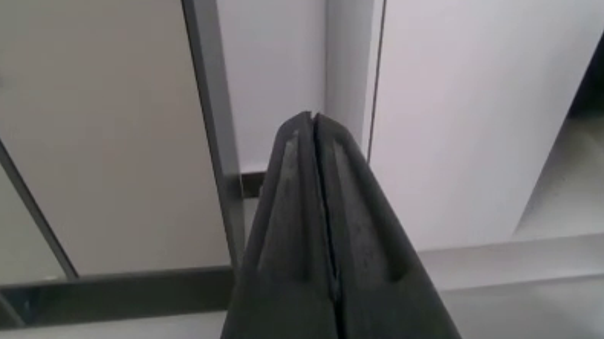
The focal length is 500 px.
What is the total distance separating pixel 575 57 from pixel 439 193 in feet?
0.777

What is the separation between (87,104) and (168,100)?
86 mm

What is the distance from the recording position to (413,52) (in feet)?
1.734

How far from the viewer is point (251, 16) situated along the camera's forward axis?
0.772 m

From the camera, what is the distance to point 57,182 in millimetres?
598

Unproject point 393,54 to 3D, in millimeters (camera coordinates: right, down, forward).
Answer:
(93, -119, 526)

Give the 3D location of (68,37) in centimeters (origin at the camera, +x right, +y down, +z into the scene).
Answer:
(-22.3, -12.5, 46.3)

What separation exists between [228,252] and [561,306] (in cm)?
57.8

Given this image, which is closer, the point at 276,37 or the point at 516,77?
the point at 516,77

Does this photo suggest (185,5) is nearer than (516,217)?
Yes

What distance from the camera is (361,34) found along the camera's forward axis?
1.805 ft

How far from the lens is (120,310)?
0.848 meters

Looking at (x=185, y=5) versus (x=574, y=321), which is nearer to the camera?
(x=185, y=5)

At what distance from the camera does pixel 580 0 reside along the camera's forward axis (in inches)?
20.23

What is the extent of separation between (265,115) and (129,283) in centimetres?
37.0

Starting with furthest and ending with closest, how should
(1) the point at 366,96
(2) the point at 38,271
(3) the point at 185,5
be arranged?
1. (2) the point at 38,271
2. (1) the point at 366,96
3. (3) the point at 185,5

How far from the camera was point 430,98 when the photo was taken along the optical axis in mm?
578

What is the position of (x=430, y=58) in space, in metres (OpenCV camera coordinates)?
(0.134, -0.117, 0.538)

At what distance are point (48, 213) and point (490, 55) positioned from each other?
56.4 centimetres

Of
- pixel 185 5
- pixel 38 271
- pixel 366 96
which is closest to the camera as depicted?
pixel 185 5

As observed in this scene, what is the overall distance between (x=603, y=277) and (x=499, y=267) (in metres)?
0.187

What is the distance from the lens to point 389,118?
59.1cm

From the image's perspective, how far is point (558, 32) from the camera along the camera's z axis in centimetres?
54.0
